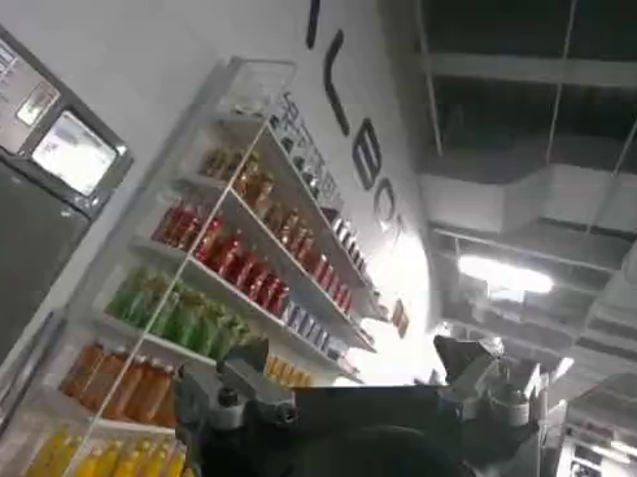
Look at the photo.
Query: From the camera's point of view, is pixel (118, 205) or pixel (356, 66) farther away?
a. pixel (118, 205) b. pixel (356, 66)
Result: b.
Query: Camera-to-pixel (18, 114) range?
a. 4.04 meters b. 0.54 meters c. 2.07 meters d. 1.06 meters
Result: b.
Query: Does pixel (526, 116) sit beyond the 2 meters mark from the camera?
a. Yes b. No
Result: a.
Query: How far into the scene is pixel (627, 215), counting from the camera?
a. 4.32 meters b. 6.17 meters
Result: a.
Query: Straight-line distance, pixel (118, 205) to pixel (428, 104)?
a. 3.73 meters b. 7.15 meters
Result: a.
Query: Tell me the distance from the viewpoint to pixel (424, 167).
a. 4.81 meters b. 3.14 meters
Result: a.
Query: Is pixel (428, 104) out past 7 meters from the camera?
a. Yes b. No
Result: b.
